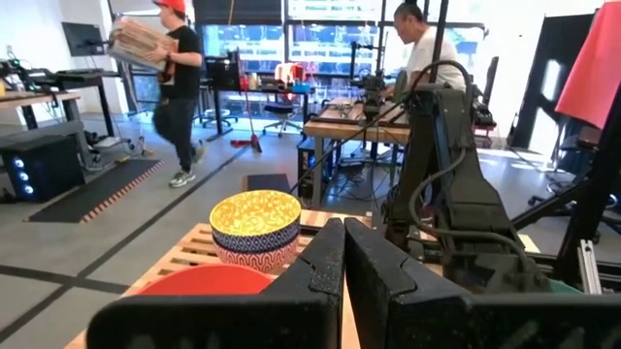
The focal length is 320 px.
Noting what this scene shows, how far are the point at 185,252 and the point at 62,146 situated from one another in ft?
10.10

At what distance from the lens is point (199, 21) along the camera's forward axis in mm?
4603

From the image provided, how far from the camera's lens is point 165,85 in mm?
2627

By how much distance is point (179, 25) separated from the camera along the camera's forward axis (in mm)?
2568

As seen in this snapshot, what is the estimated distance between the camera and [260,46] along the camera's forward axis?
4632 millimetres

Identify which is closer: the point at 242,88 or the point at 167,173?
the point at 167,173

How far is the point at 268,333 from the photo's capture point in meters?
0.04

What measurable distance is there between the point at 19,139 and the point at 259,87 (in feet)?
7.88

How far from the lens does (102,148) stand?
3527 mm

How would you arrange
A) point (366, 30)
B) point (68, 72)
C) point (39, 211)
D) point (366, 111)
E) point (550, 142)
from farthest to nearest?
point (366, 30), point (550, 142), point (68, 72), point (39, 211), point (366, 111)

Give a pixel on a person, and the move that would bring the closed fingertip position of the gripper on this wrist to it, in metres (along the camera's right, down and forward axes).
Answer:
[171,87], offset (-1.209, -0.775, 2.518)

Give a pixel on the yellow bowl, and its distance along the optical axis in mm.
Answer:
(254, 222), 453 mm

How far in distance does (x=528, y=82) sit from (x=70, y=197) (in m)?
5.12

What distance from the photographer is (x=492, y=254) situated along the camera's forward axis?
1.155 feet

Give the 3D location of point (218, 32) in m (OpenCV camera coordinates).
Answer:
(-1.408, -2.152, 4.628)

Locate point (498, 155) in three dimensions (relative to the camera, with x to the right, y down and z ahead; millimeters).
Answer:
(2499, -297, 4224)

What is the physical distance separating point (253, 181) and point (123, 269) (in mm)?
1421

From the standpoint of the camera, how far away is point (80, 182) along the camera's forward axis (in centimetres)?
295.8

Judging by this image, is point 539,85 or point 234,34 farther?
point 234,34
